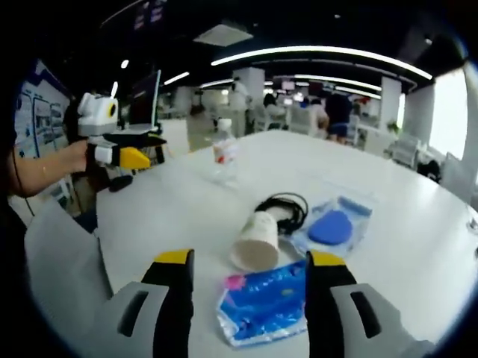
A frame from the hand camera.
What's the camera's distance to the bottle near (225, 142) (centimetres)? The depth is 37.3 centimetres.
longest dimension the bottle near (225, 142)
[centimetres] 17.1 centimetres, roughly.
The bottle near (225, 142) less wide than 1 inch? No
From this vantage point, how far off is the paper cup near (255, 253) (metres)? 0.195 metres.
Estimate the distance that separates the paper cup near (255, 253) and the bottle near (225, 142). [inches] roughly 10.6 inches
